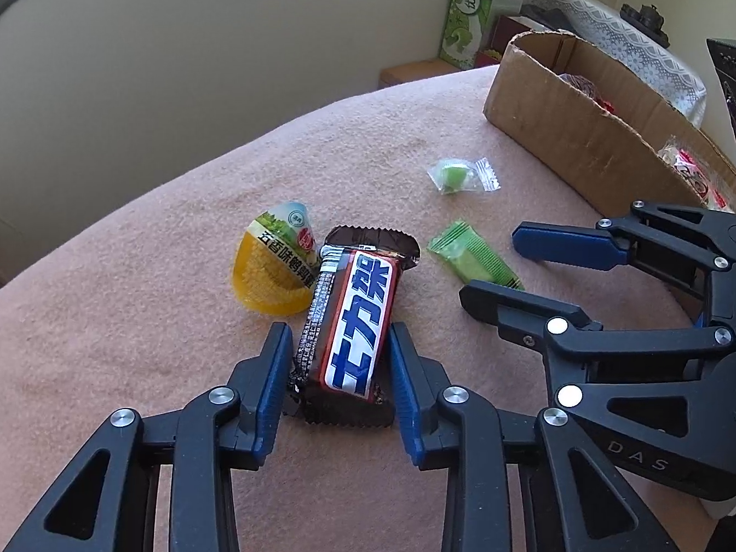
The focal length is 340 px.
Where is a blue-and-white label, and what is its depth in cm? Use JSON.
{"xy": [361, 325], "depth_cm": 11.0}
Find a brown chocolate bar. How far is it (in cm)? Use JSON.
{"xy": [336, 384], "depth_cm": 10.0}
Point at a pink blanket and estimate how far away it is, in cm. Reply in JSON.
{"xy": [129, 315], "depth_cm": 12.5}
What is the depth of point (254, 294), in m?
0.122
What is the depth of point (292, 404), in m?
0.105
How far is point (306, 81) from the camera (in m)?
0.638
